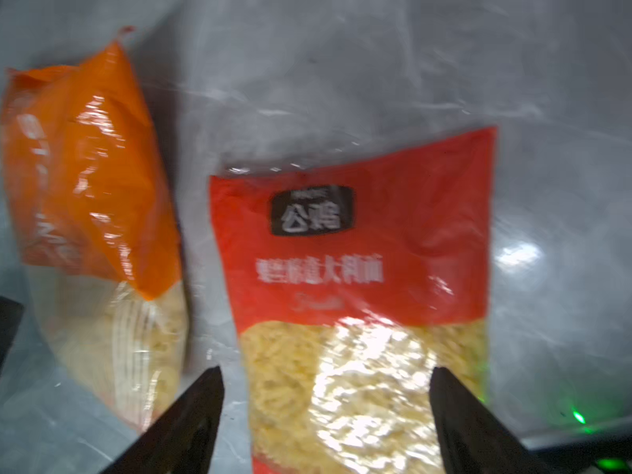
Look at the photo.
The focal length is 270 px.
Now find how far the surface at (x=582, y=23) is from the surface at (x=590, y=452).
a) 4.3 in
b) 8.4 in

b) 8.4 in

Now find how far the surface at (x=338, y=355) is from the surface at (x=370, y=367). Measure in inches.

0.8 in

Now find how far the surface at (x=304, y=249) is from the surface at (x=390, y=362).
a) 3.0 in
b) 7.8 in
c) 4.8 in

a) 3.0 in

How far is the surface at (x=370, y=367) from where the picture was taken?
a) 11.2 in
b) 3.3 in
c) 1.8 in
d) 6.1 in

d) 6.1 in

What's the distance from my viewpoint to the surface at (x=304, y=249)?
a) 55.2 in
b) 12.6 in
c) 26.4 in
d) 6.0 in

d) 6.0 in

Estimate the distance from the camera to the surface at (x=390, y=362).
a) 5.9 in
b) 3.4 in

a) 5.9 in

